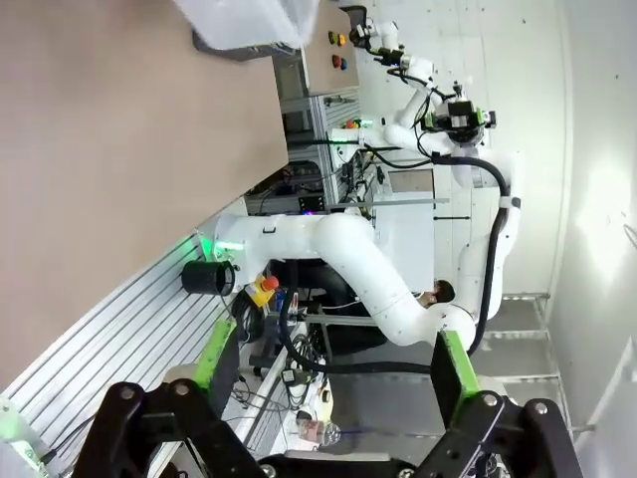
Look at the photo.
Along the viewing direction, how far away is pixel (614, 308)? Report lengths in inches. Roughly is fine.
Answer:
78
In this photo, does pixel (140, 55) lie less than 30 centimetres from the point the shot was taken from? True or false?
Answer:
false
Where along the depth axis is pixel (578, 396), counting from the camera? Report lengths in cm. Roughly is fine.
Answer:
228
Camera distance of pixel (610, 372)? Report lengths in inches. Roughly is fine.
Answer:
75
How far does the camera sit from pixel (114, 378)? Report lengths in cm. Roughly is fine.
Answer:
60
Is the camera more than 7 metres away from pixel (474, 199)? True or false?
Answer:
false
